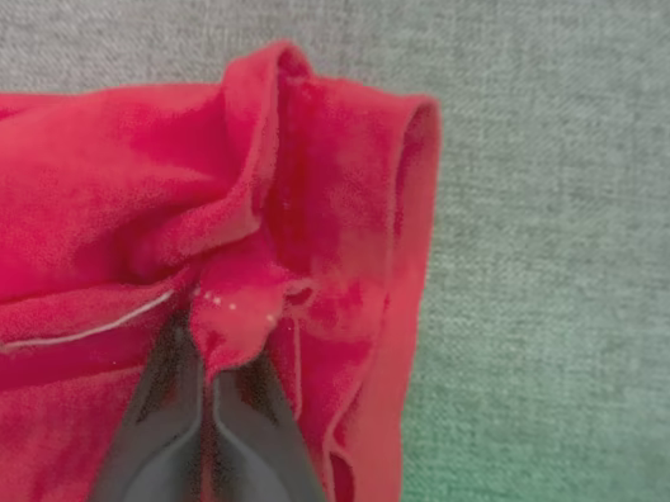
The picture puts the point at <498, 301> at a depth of 110 millimetres.
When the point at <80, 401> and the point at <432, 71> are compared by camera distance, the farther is the point at <432, 71>.
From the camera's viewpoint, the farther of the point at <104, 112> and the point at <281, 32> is the point at <281, 32>.
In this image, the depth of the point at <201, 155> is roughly 94 millimetres.
